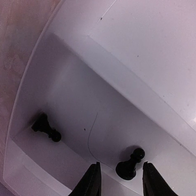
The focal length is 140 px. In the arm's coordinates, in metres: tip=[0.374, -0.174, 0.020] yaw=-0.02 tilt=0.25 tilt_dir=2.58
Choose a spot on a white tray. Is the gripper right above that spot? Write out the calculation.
White tray: at (163, 61)
Spot straight below the gripper: (123, 163)
Error right in the picture: about 0.023 m
Error up in the picture: about 0.073 m
Picture right, in the arm's axes = (cos(yaw), sin(yaw)) = (cos(-0.02), sin(-0.02)) = (1.000, -0.020)
Picture up, in the arm's axes = (-sin(yaw), cos(yaw)) = (0.020, 1.000)
Move = error right * picture right + error up * picture up = 0.023 * (1.000, -0.020) + 0.073 * (0.020, 1.000) = (0.024, 0.073) m
Target = tip + move = (0.374, -0.174) + (0.024, 0.073) = (0.398, -0.101) m
Distance to move = sqrt(0.024^2 + 0.073^2) = 0.077 m
Lined up (within 0.02 m)? 0.077 >= 0.02, so no
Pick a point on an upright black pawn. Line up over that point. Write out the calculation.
Upright black pawn: at (130, 163)
Spot straight below the gripper: (123, 163)
Error right in the picture: about 0.005 m
Error up in the picture: about -0.001 m
Picture right, in the arm's axes = (cos(yaw), sin(yaw)) = (cos(-0.02), sin(-0.02)) = (1.000, -0.020)
Picture up, in the arm's axes = (-sin(yaw), cos(yaw)) = (0.020, 1.000)
Move = error right * picture right + error up * picture up = 0.005 * (1.000, -0.020) + (-0.001) * (0.020, 1.000) = (0.005, -0.001) m
Target = tip + move = (0.374, -0.174) + (0.005, -0.001) = (0.379, -0.175) m
Distance to move = sqrt(0.005^2 + (-0.001)^2) = 0.005 m
Lined up already (within 0.02 m)? 0.005 < 0.02, so yes
